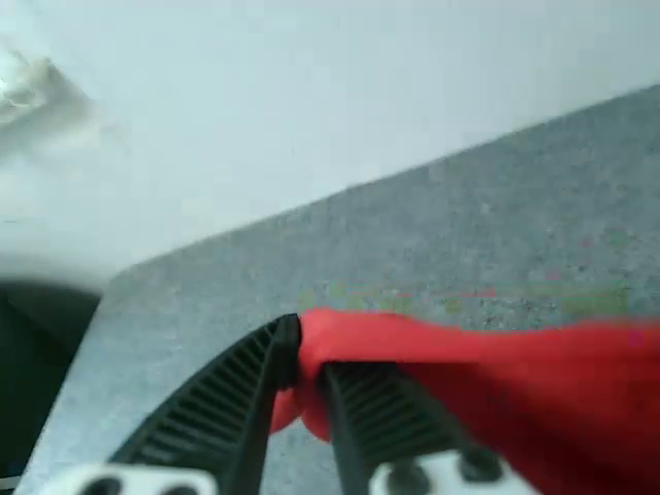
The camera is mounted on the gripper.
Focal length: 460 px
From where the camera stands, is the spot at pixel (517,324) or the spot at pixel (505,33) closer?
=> The spot at pixel (517,324).
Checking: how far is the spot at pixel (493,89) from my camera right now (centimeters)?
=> 46.7cm.
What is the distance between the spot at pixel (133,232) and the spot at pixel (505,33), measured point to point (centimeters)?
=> 49.3cm.
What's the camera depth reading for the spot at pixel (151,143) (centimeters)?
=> 52.4cm.
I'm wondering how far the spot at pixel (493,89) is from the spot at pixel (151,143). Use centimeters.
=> 37.1cm.
